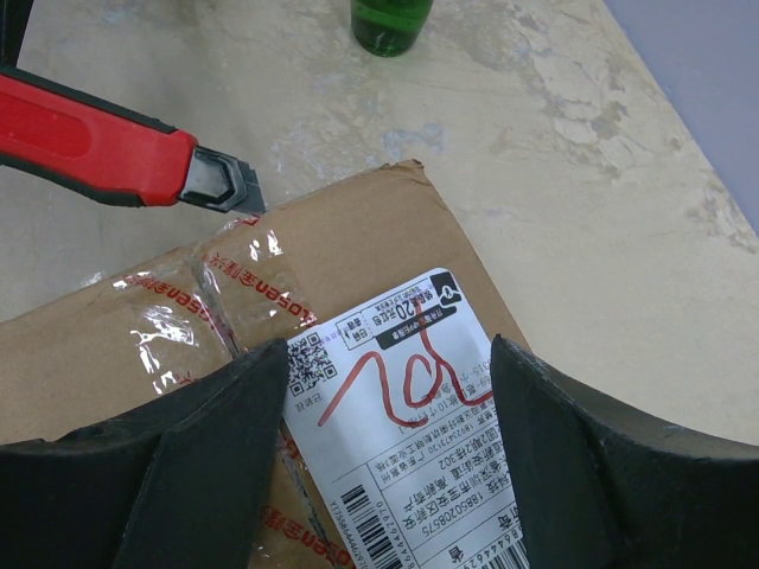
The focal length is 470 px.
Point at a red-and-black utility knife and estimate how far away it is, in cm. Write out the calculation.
Pixel: (114, 154)
Edge pixels: (108, 203), (140, 115)
Size in the image = √((140 − 108)² + (203 − 115)²) = 94 px
True size ≈ 3.2 cm
Distance from the camera = focal length × true size / size in the image = 470 × 3.2 / 94 = 16.0 cm
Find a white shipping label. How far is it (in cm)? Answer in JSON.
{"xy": [391, 420], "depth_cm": 15.9}
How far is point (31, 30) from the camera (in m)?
0.36
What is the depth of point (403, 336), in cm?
16.8
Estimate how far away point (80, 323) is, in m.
0.14
